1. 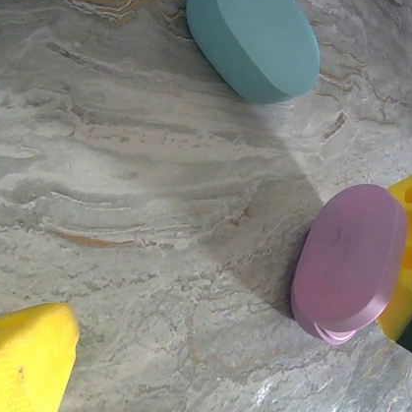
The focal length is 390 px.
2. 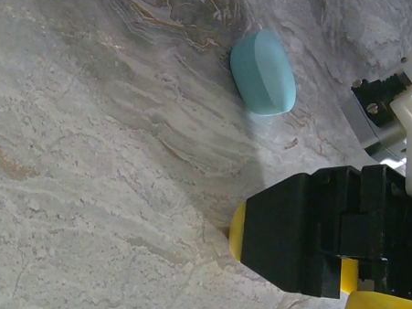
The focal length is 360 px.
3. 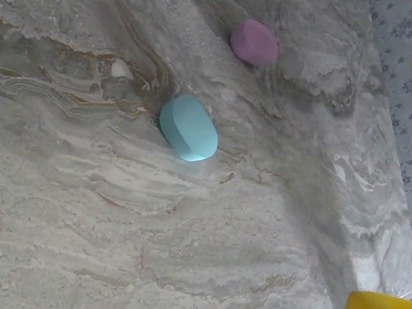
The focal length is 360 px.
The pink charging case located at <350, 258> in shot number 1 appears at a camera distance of 14.4 cm.
